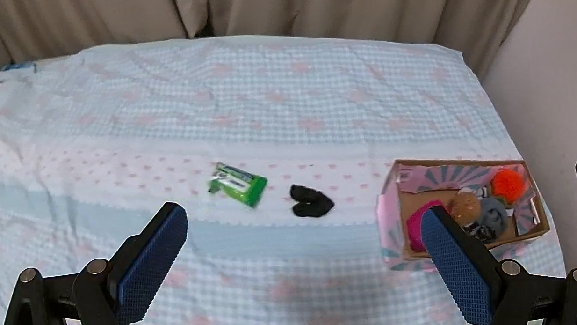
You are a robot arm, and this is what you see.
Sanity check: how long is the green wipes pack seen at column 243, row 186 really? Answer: 0.100m
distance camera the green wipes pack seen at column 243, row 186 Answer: 0.515m
